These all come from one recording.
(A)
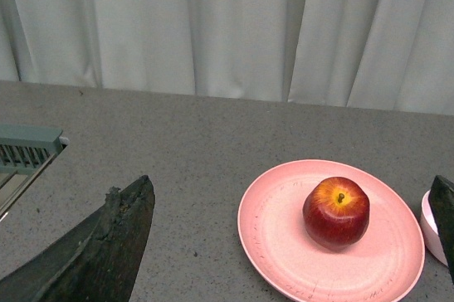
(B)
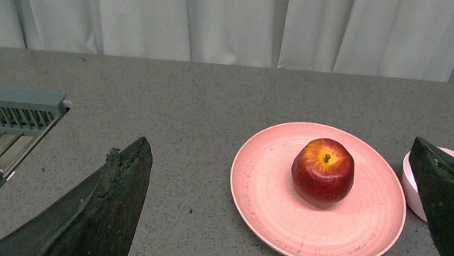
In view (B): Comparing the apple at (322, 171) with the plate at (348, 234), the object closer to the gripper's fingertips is the apple.
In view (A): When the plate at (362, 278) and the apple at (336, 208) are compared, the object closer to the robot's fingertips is the apple.
